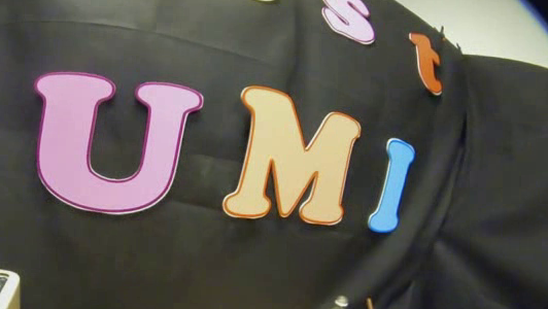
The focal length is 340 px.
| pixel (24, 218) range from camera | 44.9 centimetres |
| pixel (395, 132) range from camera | 93.4 centimetres |
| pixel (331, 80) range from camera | 80.7 centimetres |
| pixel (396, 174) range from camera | 93.1 centimetres |
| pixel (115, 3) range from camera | 57.3 centimetres |
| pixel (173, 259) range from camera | 59.1 centimetres |
